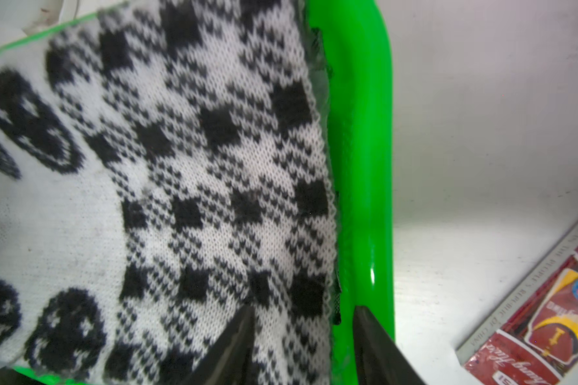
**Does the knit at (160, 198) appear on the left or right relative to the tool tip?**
left

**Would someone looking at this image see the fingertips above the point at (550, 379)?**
yes

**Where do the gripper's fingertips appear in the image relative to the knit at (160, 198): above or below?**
below

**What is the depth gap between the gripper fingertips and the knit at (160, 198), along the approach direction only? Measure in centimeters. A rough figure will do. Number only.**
6

